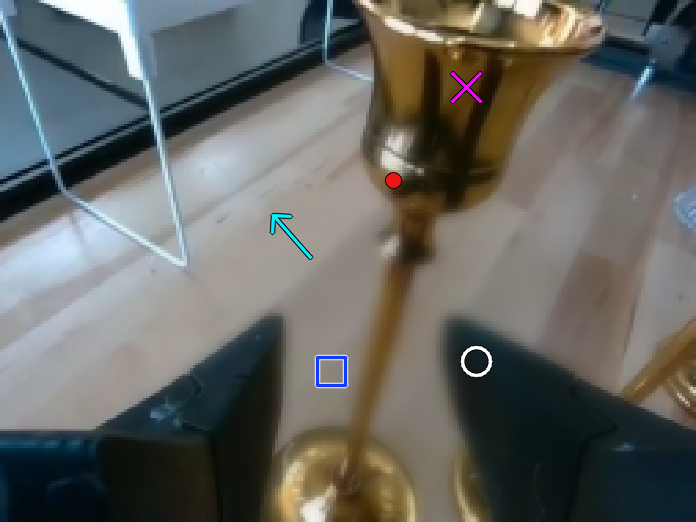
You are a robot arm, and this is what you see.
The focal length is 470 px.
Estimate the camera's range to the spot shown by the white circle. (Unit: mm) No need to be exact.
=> The camera is separated from the spot shown by the white circle by 89 mm.
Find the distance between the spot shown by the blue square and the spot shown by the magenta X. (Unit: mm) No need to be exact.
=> Measured point to point, the spot shown by the blue square and the spot shown by the magenta X are 199 mm apart.
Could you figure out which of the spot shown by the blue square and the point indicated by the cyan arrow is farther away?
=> Of the spot shown by the blue square and the point indicated by the cyan arrow, the one farther from the camera is the point indicated by the cyan arrow.
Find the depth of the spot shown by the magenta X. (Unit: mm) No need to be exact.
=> The distance between the lens and the spot shown by the magenta X is 69 mm.
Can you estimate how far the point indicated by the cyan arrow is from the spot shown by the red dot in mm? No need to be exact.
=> In the real scene, the spot shown by the red dot and the point indicated by the cyan arrow are separated by 259 mm, point to point.
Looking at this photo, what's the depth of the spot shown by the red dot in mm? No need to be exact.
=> The camera sees the spot shown by the red dot at a depth of 83 mm.
